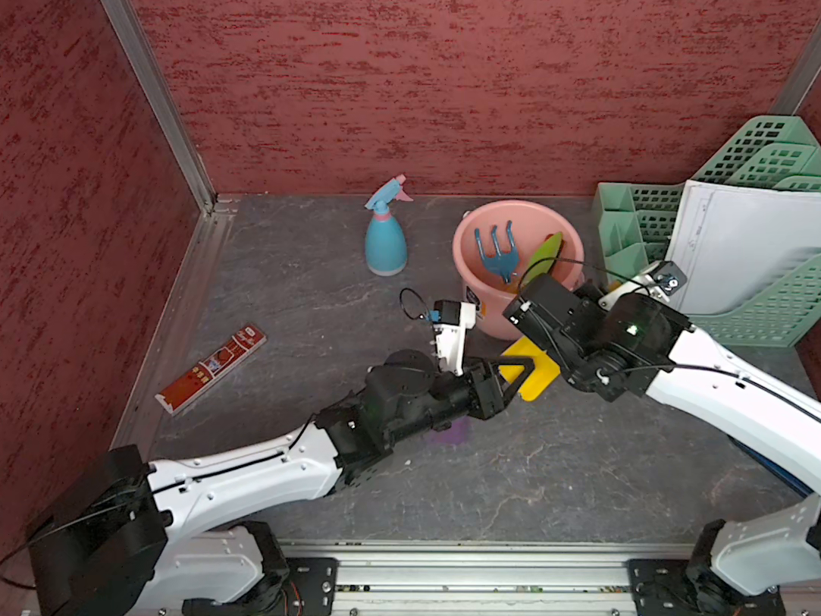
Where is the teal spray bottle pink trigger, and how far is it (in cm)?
(386, 244), 106.0 cm
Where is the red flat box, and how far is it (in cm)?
(177, 395), 92.6 cm
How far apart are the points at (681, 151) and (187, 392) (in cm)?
106.9
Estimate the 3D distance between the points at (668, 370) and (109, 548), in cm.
46.3
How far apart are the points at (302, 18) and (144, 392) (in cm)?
71.8
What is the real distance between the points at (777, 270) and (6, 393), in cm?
114.1
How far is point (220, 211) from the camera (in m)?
1.248
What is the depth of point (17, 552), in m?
0.395
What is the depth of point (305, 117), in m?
1.104
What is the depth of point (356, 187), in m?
1.253
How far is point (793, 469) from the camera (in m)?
0.447
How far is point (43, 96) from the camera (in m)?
0.766
